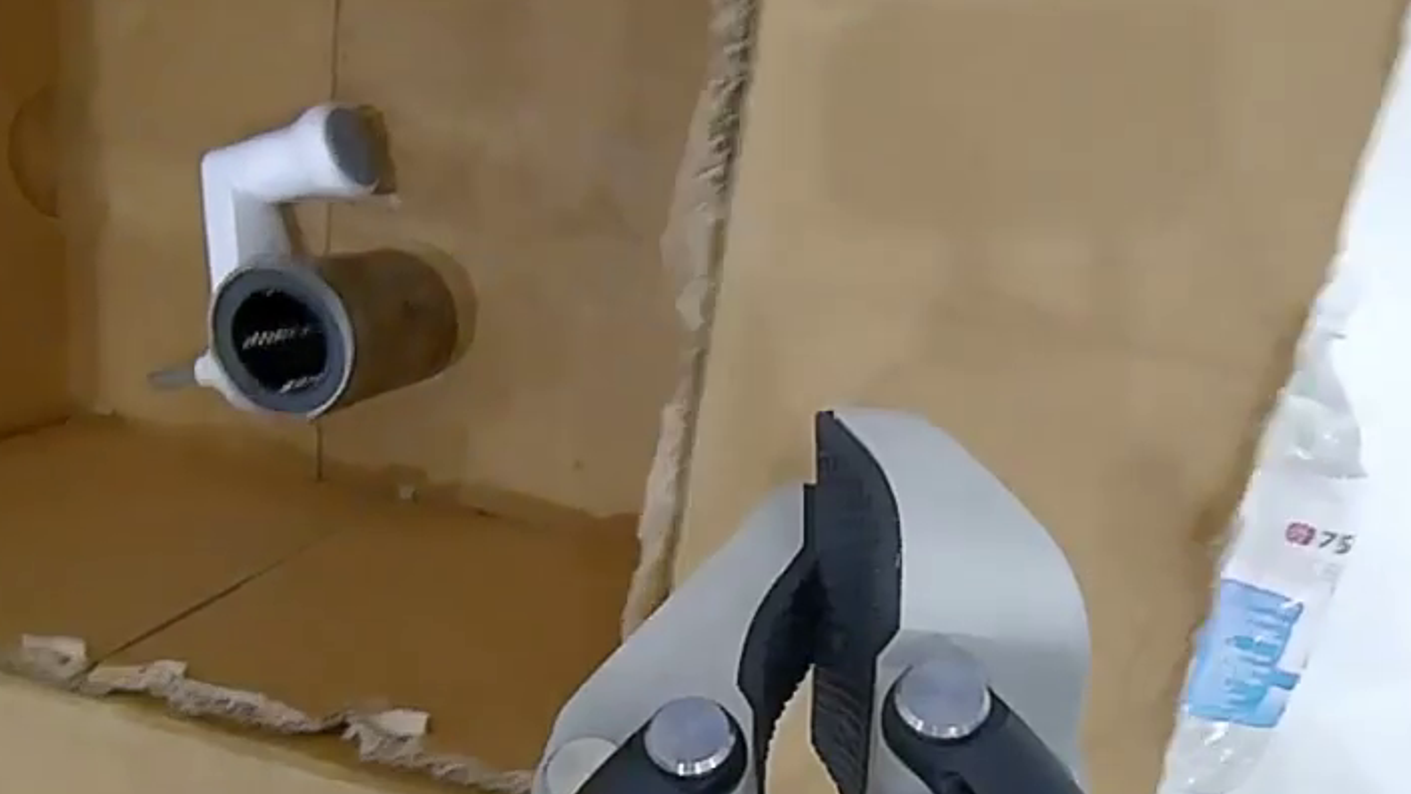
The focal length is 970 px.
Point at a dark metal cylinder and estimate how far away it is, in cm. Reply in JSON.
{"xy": [307, 333], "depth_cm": 31.9}
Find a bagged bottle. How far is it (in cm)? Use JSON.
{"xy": [1295, 524], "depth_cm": 29.6}
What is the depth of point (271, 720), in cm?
24.3
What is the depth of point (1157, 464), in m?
0.193
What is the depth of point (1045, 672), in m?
0.097
